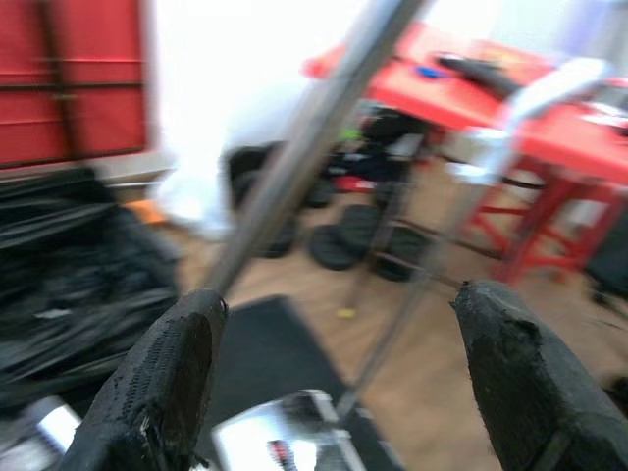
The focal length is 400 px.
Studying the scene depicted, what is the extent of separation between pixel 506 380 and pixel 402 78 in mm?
771

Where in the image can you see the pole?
(293, 147)

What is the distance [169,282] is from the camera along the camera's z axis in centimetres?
87.4

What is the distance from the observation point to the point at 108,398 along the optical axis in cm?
6.4

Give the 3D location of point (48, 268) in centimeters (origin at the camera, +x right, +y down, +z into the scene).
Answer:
(-63.8, 8.1, 93.3)

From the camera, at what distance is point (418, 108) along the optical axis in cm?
69.5

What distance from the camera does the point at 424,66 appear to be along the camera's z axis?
85.6 cm

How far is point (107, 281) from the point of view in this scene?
0.978 metres

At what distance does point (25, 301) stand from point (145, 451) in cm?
104.3

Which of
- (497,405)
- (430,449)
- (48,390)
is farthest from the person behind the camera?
(430,449)

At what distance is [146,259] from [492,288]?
91.0cm

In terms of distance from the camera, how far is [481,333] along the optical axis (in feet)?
0.286

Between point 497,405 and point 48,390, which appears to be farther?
point 48,390

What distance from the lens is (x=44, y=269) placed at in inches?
36.49

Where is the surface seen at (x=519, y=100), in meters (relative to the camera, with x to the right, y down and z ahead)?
(0.245, -0.162, 0.478)

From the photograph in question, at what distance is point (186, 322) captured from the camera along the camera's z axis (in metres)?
0.080

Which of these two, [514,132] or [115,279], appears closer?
[514,132]

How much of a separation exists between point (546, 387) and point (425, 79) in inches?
32.21
